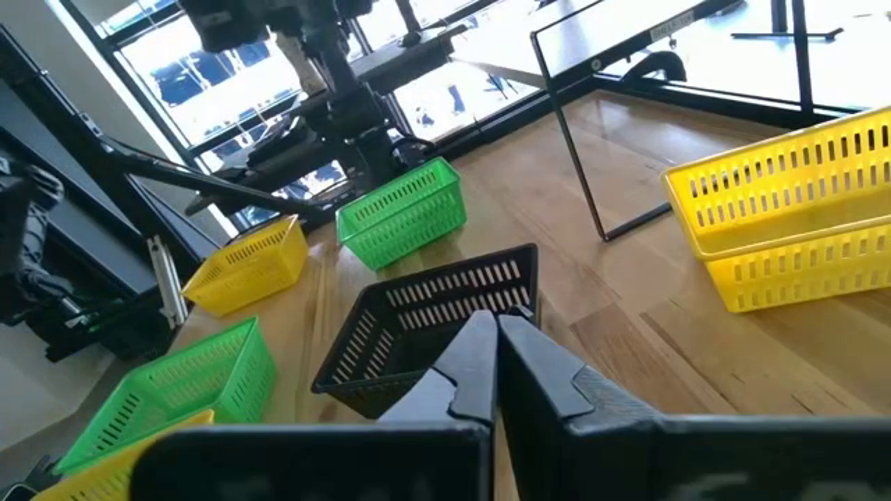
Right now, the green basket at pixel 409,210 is 41 cm from the gripper tips.
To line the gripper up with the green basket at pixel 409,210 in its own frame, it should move 6 cm left and 8 cm down.
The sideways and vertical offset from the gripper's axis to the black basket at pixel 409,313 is 5 cm left and 13 cm down.
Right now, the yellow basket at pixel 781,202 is 31 cm from the gripper tips.
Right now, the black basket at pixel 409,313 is 28 cm from the gripper tips.
